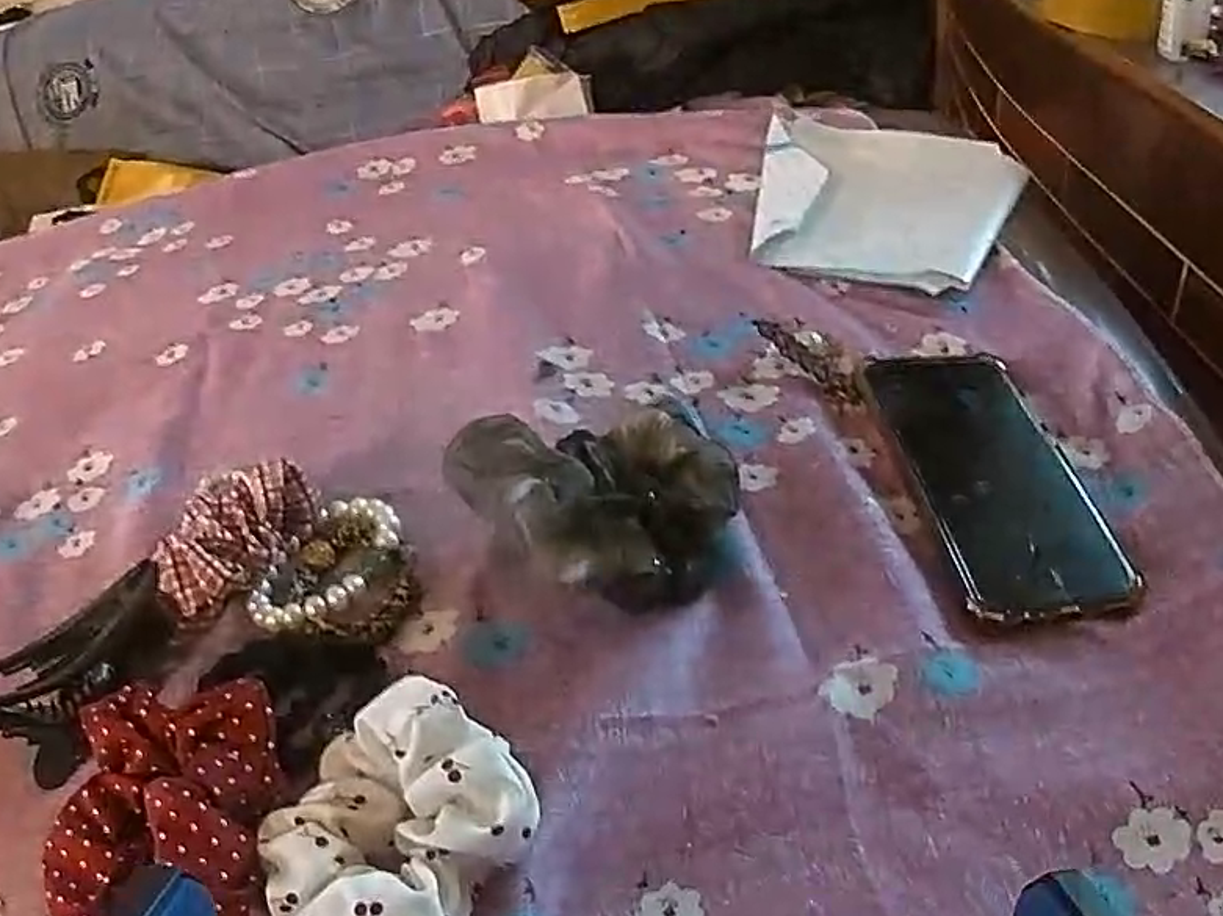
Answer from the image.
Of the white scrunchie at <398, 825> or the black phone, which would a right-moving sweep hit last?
the black phone
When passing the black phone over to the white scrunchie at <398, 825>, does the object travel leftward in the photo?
yes
